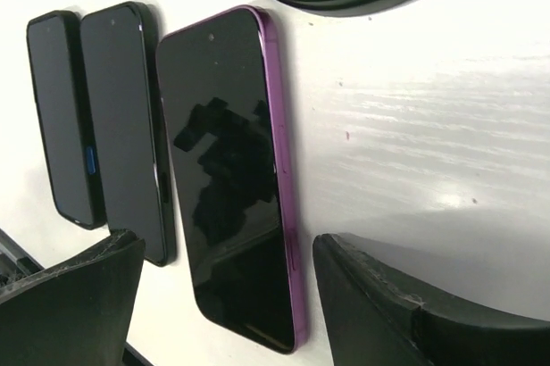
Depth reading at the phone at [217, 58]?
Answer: 16.3cm
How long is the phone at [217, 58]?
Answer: 14.7cm
